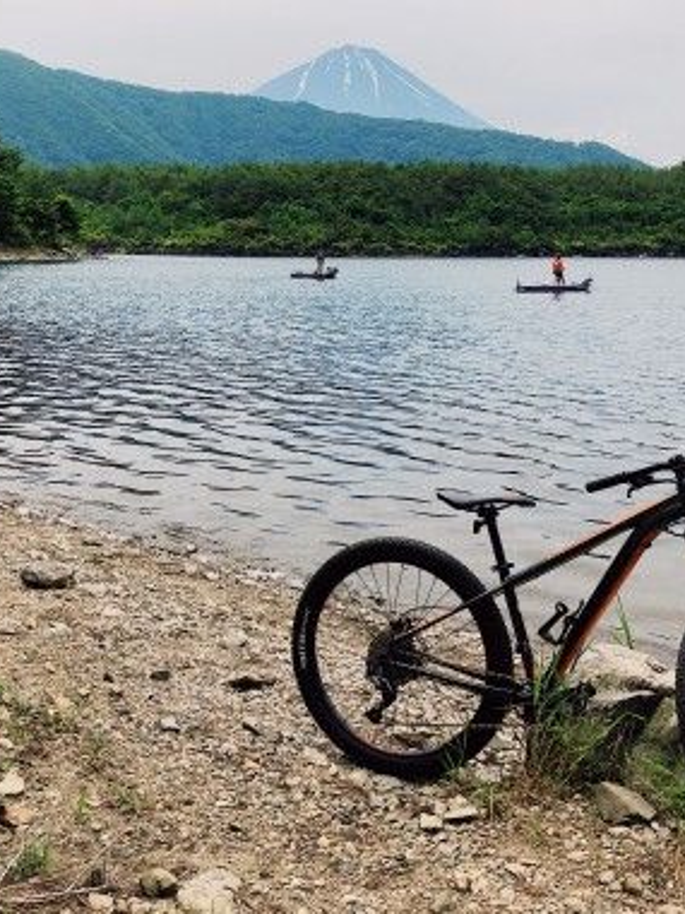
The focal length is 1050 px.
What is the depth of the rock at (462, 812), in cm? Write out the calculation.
Edges: (441, 815), (483, 813)
Actual span ≈ 22.9 cm
Apparent span = √((483 − 441)² + (815 − 813)²) = 42 px
Distance from the camera = focal length × actual span ÷ apparent span = 1050 × 22.9 ÷ 42 = 572.5 cm
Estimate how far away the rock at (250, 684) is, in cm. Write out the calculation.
Edges: (226, 685), (276, 680)
Actual span ≈ 37.9 cm
Apparent span = √((276 − 226)² + (685 − 680)²) = 50 px
Distance from the camera = focal length × actual span ÷ apparent span = 1050 × 37.9 ÷ 50 = 795.9 cm
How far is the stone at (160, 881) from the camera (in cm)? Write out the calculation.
Edges: (137, 883), (178, 882)
Actual span ≈ 19.6 cm
Apparent span = √((178 − 137)² + (883 − 882)²) = 41 px
Distance from the camera = focal length × actual span ÷ apparent span = 1050 × 19.6 ÷ 41 = 502.0 cm
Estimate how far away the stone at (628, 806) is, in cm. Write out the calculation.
Edges: (591, 791), (656, 816)
Actual span ≈ 37.8 cm
Apparent span = √((656 − 591)² + (816 − 791)²) = 70 px
Distance from the camera = focal length × actual span ÷ apparent span = 1050 × 37.8 ÷ 70 = 567.0 cm
